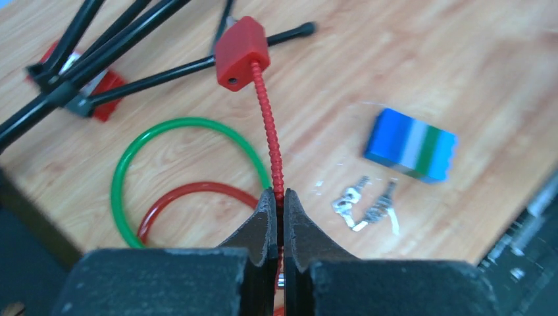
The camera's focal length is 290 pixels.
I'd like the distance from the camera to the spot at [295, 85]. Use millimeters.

396 millimeters

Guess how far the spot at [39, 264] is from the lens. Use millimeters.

299 millimeters

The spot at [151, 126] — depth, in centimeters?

37.7 centimeters

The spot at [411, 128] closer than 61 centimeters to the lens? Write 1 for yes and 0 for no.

1

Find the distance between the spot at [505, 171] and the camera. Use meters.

0.384 meters

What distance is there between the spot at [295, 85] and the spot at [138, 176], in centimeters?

24.0 centimeters

